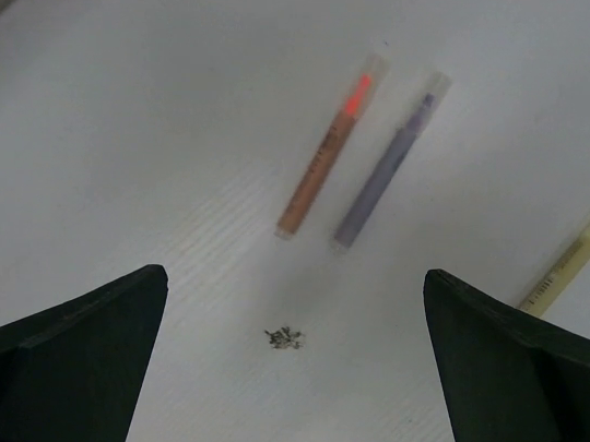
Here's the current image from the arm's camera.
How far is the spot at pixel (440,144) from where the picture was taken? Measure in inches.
About 9.9 inches
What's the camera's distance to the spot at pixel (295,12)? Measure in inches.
About 10.1 inches
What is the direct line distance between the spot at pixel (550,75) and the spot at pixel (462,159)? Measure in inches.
About 2.9 inches
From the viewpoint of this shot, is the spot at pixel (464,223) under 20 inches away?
Yes
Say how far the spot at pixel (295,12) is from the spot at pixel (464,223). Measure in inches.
About 6.4 inches
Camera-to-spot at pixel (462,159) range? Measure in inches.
About 9.9 inches
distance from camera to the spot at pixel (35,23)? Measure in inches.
About 10.3 inches
